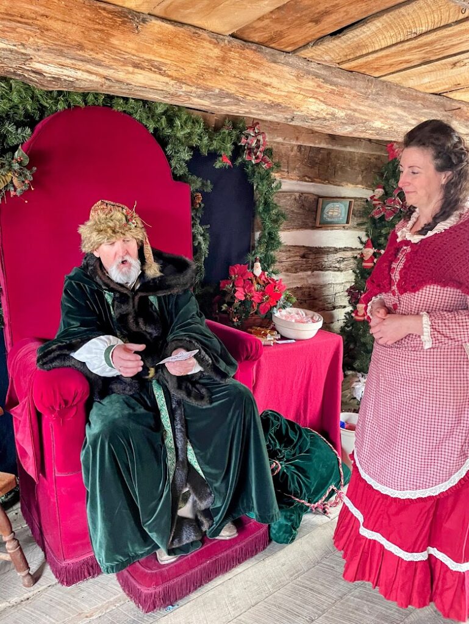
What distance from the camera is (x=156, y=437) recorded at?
199cm

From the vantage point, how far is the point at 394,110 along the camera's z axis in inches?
120

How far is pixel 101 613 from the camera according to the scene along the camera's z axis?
194cm

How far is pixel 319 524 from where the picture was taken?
253cm

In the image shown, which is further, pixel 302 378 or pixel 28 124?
pixel 302 378

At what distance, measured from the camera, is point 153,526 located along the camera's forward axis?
1935 mm

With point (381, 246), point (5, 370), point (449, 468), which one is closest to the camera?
point (449, 468)

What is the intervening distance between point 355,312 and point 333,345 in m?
0.77

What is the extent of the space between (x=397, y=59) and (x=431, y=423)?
6.21 feet

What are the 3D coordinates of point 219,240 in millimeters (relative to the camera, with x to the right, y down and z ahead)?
(-110, -515, 3365)

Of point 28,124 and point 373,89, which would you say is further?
point 373,89

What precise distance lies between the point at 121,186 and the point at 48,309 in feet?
2.66

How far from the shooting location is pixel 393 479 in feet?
5.99

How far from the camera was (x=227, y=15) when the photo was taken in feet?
6.35

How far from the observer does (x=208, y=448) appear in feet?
6.88

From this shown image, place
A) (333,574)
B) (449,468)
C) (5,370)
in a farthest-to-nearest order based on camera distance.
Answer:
(5,370) > (333,574) > (449,468)

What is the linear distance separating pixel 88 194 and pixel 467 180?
74.4 inches

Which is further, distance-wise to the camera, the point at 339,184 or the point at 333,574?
the point at 339,184

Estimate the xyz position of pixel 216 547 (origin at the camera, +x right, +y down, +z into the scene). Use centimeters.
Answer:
(-8, 108, 214)

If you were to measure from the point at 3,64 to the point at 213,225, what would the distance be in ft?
5.52

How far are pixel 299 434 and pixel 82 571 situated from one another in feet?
4.51

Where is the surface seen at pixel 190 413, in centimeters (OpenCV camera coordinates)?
(-20, 46, 212)

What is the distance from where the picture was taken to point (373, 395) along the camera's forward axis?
1.93m
